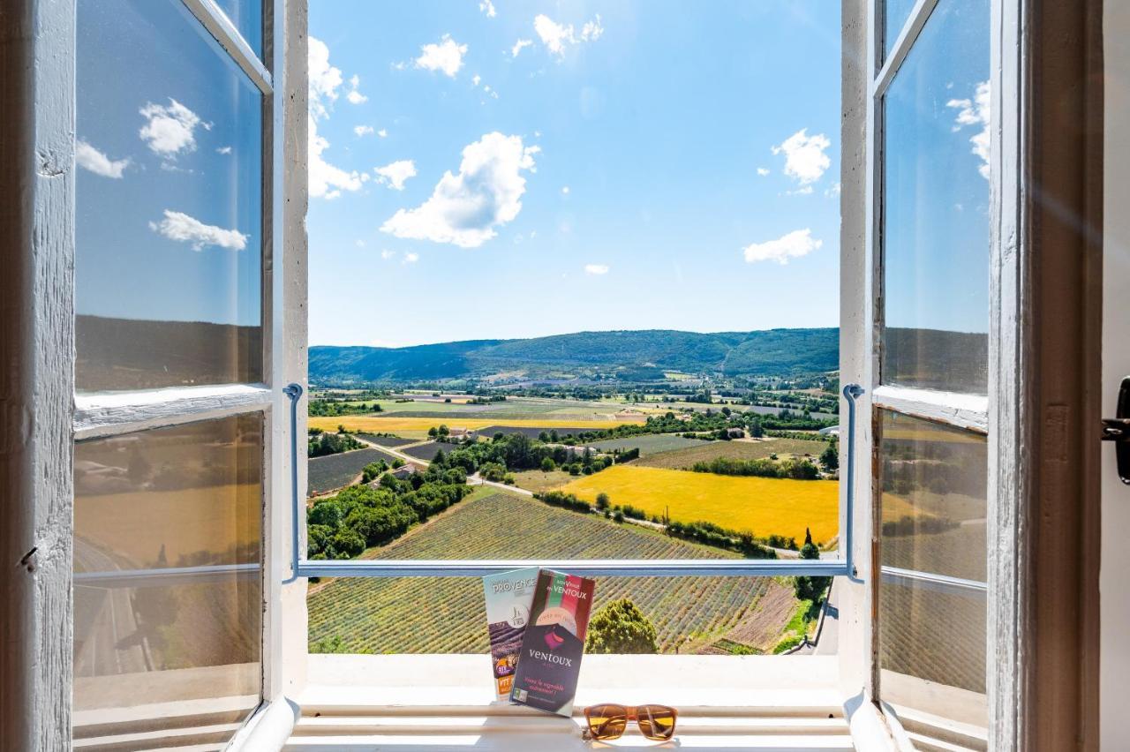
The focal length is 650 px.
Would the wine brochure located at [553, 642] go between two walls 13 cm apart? Yes.
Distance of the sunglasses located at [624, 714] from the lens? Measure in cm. Approx. 97.5 cm.
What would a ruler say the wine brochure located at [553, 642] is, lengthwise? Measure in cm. Approx. 21.3 cm.
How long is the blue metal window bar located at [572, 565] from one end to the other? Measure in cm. Approx. 91.6 cm.
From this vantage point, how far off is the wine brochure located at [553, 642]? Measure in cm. Approx. 101.0 cm.
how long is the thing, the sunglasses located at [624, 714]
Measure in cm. Approx. 13.2 cm.
